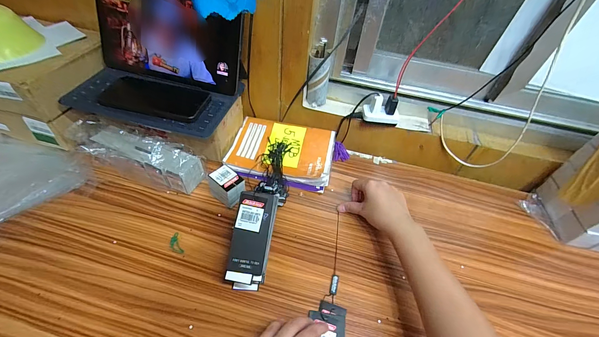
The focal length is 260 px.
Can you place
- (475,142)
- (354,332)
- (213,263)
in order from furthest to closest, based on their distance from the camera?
(475,142), (213,263), (354,332)

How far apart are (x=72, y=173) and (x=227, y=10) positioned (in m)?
0.39

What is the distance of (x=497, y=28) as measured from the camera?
1.488ft

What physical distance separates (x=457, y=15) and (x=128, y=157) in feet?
2.00

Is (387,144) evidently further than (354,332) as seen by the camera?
Yes

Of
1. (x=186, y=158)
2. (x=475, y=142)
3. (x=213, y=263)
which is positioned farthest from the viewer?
(x=475, y=142)

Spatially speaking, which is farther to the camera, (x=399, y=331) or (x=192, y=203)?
(x=192, y=203)

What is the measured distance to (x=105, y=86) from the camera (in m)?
0.46

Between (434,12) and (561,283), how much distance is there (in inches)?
19.08

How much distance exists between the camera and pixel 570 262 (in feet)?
1.42

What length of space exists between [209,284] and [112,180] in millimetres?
268

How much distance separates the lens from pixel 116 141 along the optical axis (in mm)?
458

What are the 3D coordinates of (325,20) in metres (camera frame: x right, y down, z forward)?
(0.047, -0.264, 0.469)

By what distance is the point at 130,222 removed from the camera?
1.396ft

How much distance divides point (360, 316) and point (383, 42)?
1.570 ft

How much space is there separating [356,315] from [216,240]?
23.5 cm

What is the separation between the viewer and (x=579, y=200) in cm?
44.4

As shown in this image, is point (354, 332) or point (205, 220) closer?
point (354, 332)

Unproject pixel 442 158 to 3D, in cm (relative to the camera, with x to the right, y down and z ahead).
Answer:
(30.1, -2.1, 55.2)

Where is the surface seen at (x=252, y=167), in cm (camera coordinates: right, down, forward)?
(-9.0, -0.3, 50.5)

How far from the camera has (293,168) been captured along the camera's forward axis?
1.684 feet

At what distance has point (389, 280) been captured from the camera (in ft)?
1.30

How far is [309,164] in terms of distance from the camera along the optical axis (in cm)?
52.5
